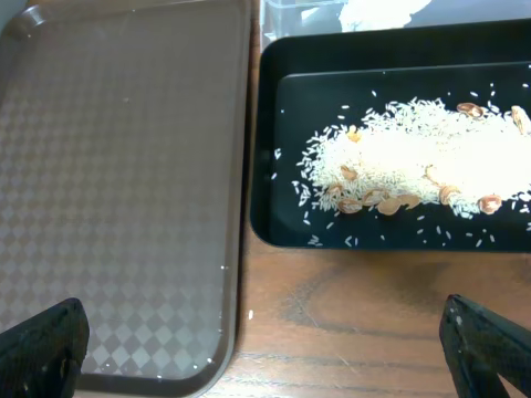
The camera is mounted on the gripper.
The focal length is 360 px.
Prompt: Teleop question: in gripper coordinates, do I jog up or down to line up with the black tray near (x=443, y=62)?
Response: up

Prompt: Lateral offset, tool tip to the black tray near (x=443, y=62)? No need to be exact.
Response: right by 17 cm

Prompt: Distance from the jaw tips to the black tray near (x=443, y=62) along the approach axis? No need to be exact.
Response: 27 cm

